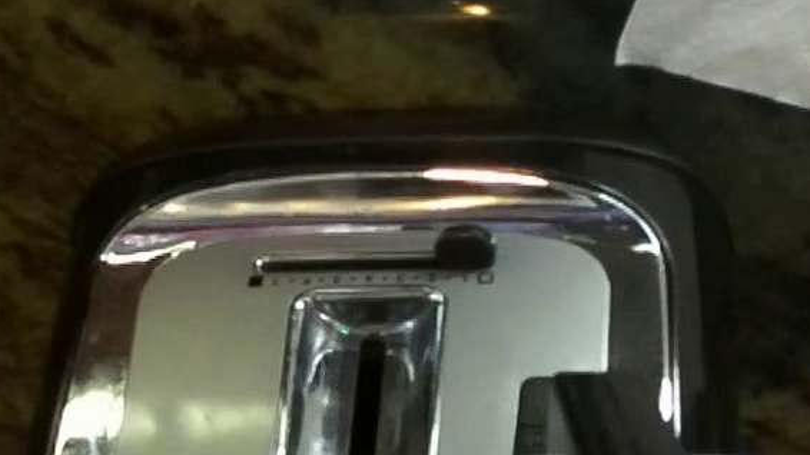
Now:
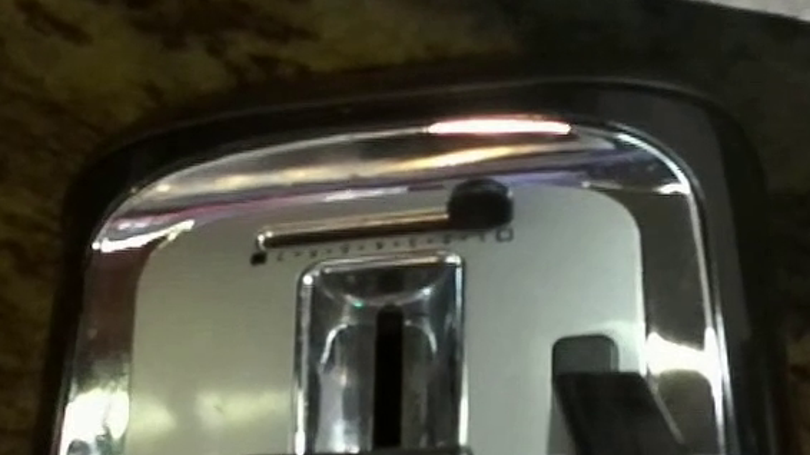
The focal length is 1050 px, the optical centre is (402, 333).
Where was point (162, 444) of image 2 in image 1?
[150, 448]
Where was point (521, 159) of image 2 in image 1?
[507, 209]
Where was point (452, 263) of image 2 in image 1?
[435, 300]
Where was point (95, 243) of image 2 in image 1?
[102, 255]
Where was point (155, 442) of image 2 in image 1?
[144, 447]
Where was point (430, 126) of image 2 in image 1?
[425, 171]
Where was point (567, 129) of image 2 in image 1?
[551, 185]
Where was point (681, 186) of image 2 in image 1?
[652, 246]
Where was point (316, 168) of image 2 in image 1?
[317, 201]
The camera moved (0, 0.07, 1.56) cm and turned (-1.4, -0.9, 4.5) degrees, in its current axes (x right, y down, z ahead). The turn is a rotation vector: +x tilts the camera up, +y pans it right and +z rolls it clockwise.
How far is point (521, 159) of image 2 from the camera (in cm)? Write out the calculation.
Match in image 1: (507, 209)
Lens distortion: small
With the camera's turn undone = (507, 209) rotated by (1.4, 0.9, -4.5) degrees = (513, 174)
Parallax in y = 174 - 159 = 15 px
Pixels from centre = 174 - 333 = -159 px
Depth = (focal length * move down - pixels from centre * move ahead) / parallax = (1050 * 0.07 - (-159) * 1.56) / 15 = (73.5 - (-248.04)) / 15 = 321.54 / 15 = 21.4 cm
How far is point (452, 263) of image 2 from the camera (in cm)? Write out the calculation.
Match in image 1: (435, 300)
Lens distortion: small
With the camera's turn undone = (435, 300) rotated by (1.4, 0.9, -4.5) degrees = (448, 271)
Parallax in y = 271 - 263 = 8 px, too small to triangulate
Depth by eye ~ 21.3 cm
